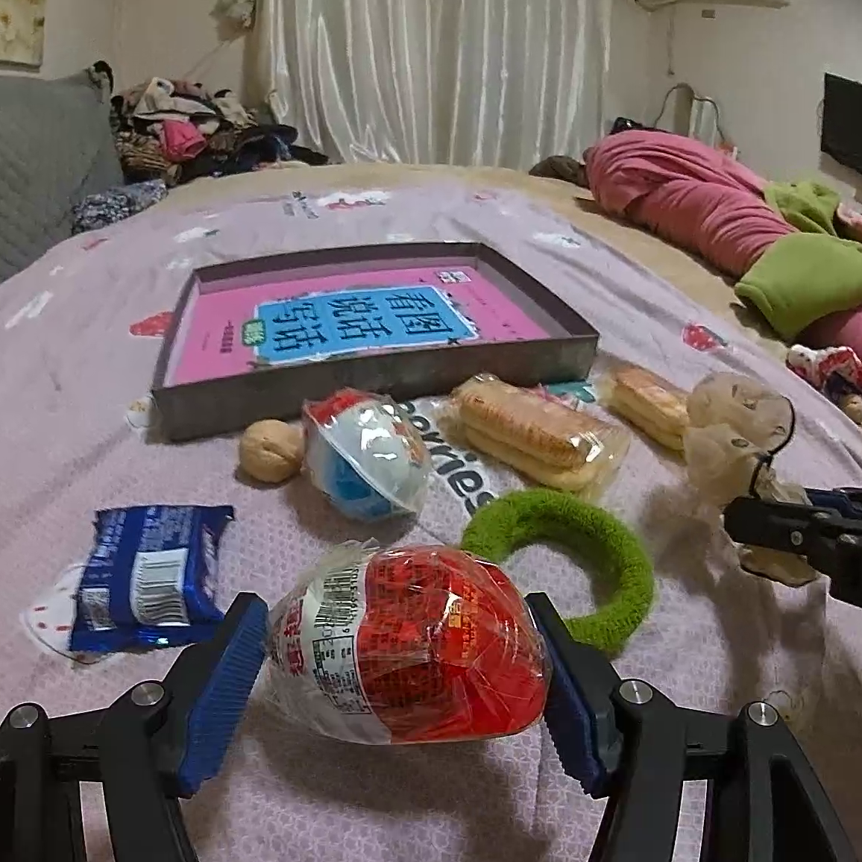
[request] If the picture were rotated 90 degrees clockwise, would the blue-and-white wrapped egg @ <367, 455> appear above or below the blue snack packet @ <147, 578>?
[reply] below
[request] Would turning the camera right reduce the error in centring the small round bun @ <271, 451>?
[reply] no
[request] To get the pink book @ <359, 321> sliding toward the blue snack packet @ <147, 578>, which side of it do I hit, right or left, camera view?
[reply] right
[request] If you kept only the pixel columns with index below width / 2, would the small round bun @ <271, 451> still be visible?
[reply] yes
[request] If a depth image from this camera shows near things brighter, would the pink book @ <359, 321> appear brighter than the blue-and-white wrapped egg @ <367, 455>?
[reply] no
